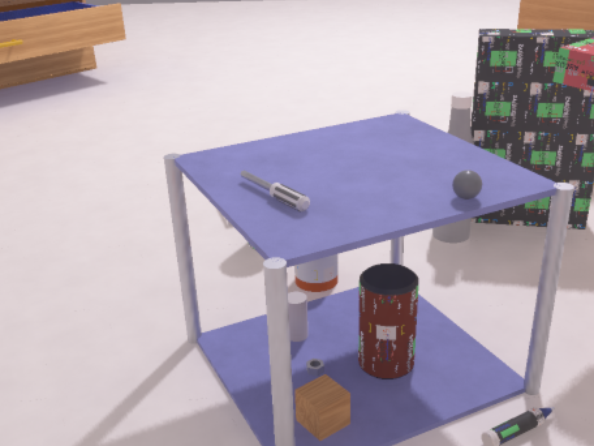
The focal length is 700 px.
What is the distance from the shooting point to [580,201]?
3.666ft

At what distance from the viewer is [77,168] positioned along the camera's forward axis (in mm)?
1461

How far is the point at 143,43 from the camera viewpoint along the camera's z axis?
2.566 metres

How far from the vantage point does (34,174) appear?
1.443 metres

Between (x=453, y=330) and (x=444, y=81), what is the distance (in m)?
1.229

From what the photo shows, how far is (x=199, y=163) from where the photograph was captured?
764 millimetres

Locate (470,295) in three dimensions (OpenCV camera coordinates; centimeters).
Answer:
(24.3, 10.1, 97.1)

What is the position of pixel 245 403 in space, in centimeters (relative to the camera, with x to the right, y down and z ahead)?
(-5.8, 20.2, 77.2)

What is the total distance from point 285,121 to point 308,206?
1.078 meters

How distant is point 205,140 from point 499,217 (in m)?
0.720

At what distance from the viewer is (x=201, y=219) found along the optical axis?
1.220 meters

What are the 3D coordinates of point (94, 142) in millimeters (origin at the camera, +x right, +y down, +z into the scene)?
(-463, -182, 1605)

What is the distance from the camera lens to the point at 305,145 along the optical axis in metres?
0.805

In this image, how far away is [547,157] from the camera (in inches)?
43.24

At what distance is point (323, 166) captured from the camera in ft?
2.445
